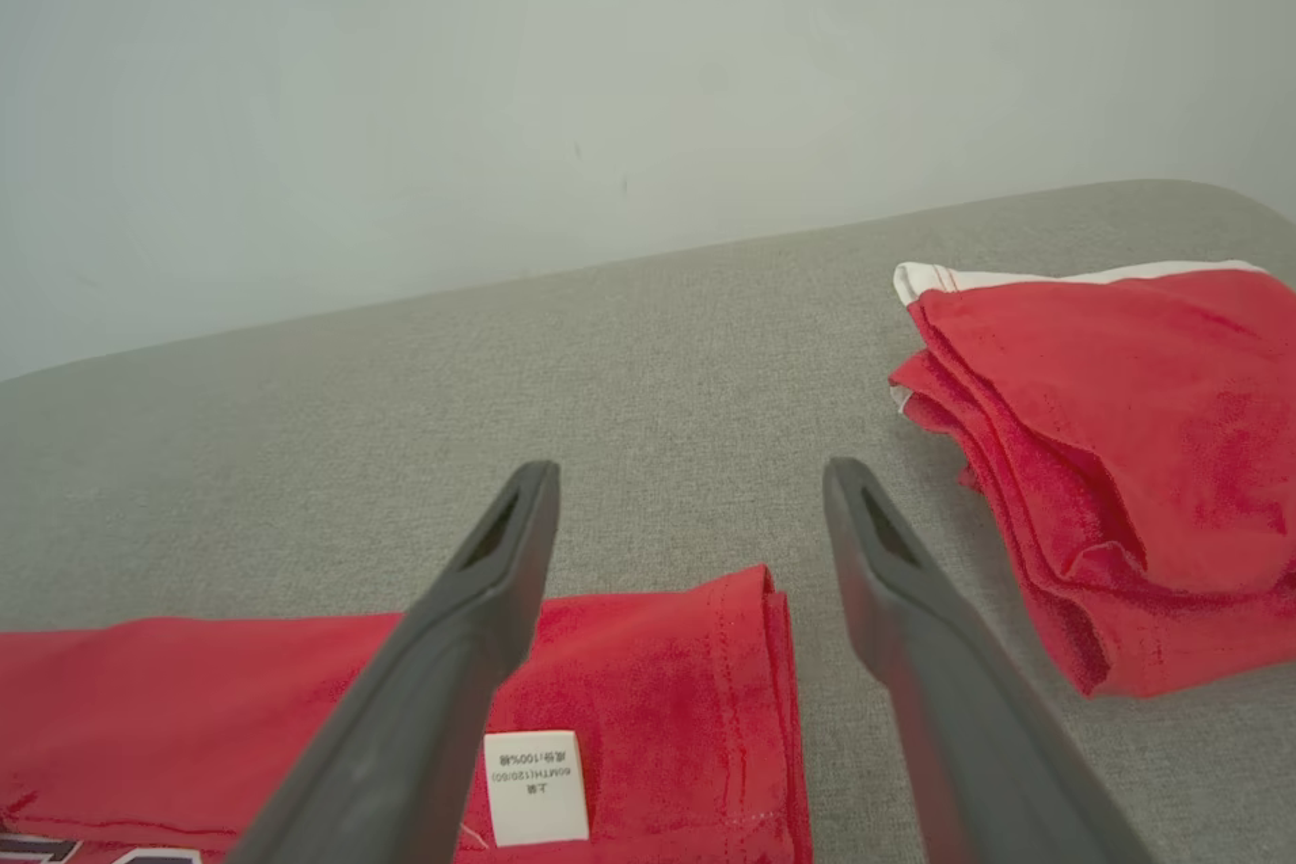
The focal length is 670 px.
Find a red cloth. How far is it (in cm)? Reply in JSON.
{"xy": [1241, 526], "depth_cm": 17.8}
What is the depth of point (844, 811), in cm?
18.3
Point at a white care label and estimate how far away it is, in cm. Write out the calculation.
Location: (529, 760)
Edges: (487, 791), (582, 782)
Size in pixels = √((582 − 487)² + (791 − 782)²) = 95 px
Real size ≈ 2.5 cm
Distance from the camera = focal length × real size / size in pixels = 670 × 2.5 / 95 = 17.6 cm
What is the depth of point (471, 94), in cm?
53.1
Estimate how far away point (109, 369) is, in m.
0.46
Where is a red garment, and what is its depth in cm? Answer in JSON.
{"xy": [120, 733], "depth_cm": 22.1}
